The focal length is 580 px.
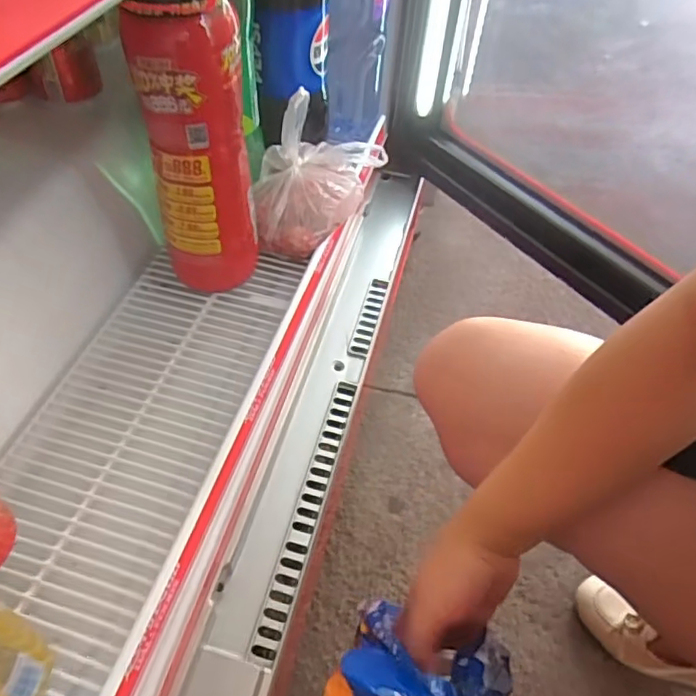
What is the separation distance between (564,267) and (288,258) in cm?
34.1

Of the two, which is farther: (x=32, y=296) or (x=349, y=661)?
(x=32, y=296)

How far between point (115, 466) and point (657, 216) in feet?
4.446

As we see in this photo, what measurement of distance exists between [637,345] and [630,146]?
1263 mm

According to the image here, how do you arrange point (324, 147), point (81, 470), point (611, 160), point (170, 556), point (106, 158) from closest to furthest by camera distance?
point (170, 556) → point (81, 470) → point (106, 158) → point (324, 147) → point (611, 160)

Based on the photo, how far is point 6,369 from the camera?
0.458 metres

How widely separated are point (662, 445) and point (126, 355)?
436mm

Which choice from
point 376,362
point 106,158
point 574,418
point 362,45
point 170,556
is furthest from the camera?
point 376,362

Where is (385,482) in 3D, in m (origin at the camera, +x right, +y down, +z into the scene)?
(0.050, 0.179, 0.791)

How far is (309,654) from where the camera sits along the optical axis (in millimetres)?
652

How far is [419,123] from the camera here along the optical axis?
32.61 inches

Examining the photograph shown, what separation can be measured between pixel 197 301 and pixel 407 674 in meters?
0.374

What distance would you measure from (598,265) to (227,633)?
1.866 ft

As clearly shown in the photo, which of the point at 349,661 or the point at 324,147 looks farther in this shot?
the point at 324,147

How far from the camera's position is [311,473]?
0.564m

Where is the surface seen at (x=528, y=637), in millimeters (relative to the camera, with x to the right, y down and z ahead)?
(202, 324, 676)

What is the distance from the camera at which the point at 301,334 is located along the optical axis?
58.9 cm

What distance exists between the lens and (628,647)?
64.3 cm

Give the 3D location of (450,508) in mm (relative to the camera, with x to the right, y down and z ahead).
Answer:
(133, 207, 772)

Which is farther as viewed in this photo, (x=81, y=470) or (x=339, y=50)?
(x=339, y=50)

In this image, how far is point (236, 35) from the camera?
1.410 ft

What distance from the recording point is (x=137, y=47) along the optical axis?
40.8 cm

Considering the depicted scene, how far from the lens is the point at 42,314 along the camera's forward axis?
1.582ft
